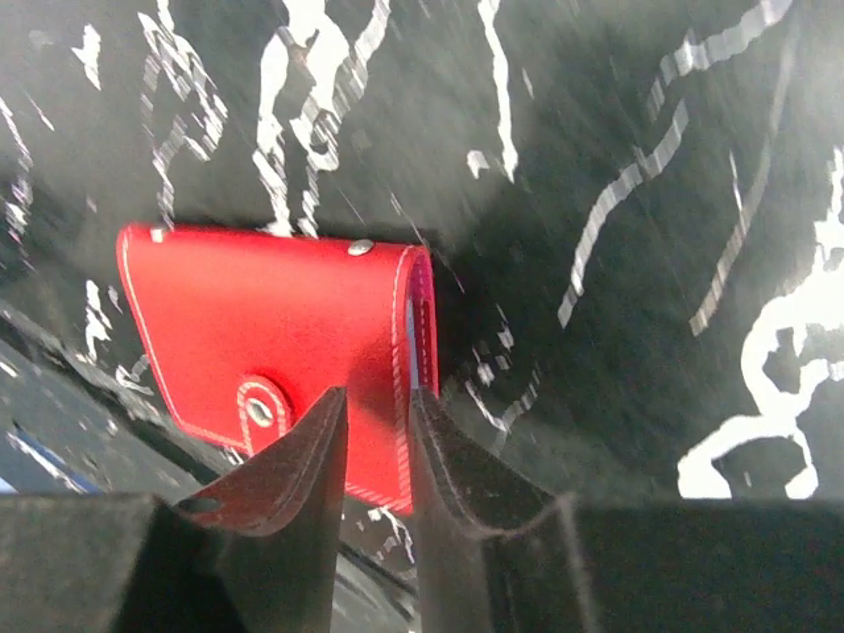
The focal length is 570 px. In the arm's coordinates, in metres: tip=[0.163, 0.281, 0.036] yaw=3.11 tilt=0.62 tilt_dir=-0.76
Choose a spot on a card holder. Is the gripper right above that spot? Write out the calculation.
Card holder: pixel (278, 317)
Spot straight below the gripper: (376, 395)
Offset right in the picture ≈ -0.035 m
Offset up in the picture ≈ 0.012 m
Picture right, in the arm's axes = (cos(yaw), sin(yaw)) = (cos(3.11), sin(3.11)) = (-1.000, 0.032)
Picture up, in the arm's axes = (-sin(yaw), cos(yaw)) = (-0.032, -1.000)
Move = offset right · picture right + offset up · picture up = -0.035 · (-1.000, 0.032) + 0.012 · (-0.032, -1.000) = (0.035, -0.013) m
New position = tip + move = (0.163, 0.281) + (0.035, -0.013) = (0.198, 0.268) m
Length of the move = √(0.035² + (-0.013)²) = 0.037 m
Lined up (within 0.02 m)? 0.037 ≥ 0.02, so no
